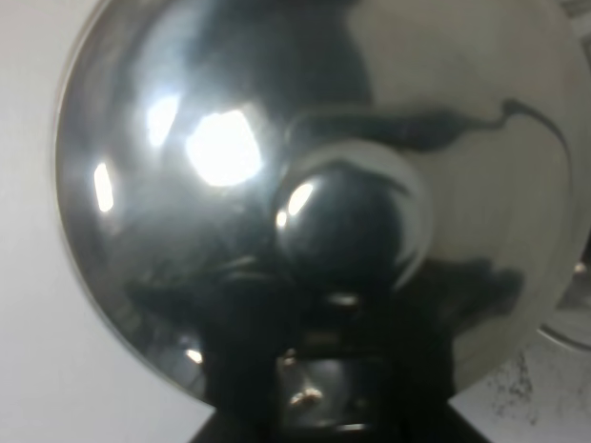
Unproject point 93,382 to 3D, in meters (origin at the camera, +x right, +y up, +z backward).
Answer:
(-0.062, -0.050, -0.181)

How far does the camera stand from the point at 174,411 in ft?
0.60

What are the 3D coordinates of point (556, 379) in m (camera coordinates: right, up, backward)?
(0.080, -0.049, -0.180)

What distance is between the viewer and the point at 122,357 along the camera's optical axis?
0.18m

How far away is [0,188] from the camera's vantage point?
0.17m

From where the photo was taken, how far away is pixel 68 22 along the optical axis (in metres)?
0.16

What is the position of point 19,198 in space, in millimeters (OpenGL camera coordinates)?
(-80, 7, -171)

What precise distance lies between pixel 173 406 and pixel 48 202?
73 millimetres

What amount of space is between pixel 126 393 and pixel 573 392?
138mm

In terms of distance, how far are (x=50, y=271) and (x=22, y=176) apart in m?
0.03

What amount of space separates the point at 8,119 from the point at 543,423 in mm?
184

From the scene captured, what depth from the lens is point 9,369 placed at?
7.03 inches

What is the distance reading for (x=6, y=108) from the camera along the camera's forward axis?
0.547 feet

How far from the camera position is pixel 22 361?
0.18 m

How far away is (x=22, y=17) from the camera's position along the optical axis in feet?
0.54

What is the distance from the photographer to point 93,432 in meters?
0.18

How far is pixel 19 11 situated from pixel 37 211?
0.183ft

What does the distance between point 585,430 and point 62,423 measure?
16.3cm
